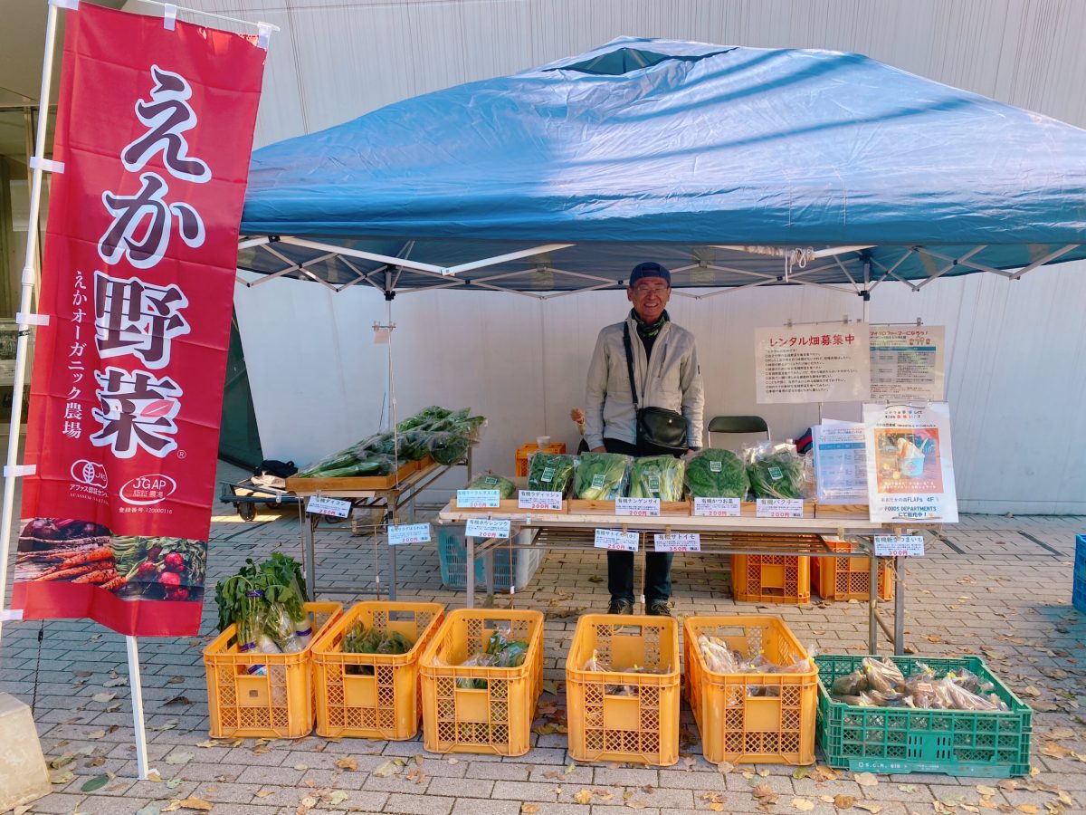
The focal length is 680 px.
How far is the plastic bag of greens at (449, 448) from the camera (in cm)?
502.7
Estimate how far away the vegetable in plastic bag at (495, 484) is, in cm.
380.8
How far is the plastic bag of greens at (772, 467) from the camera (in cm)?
354.9
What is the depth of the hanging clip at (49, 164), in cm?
263.5
